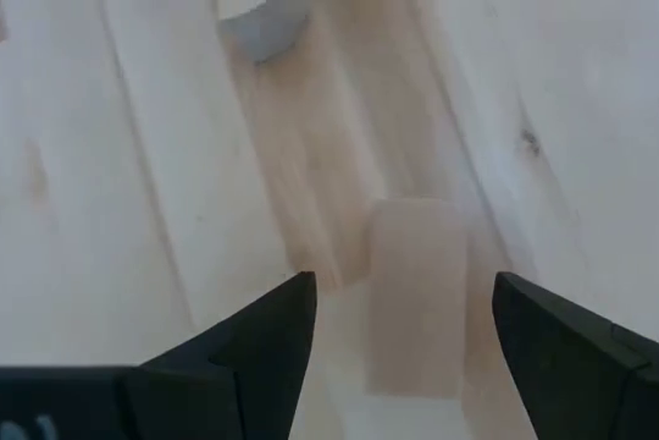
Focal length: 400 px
To face the tan oblong block at [415, 297] head-on, the hand should translate 0.6 cm right and 1.9 cm down.
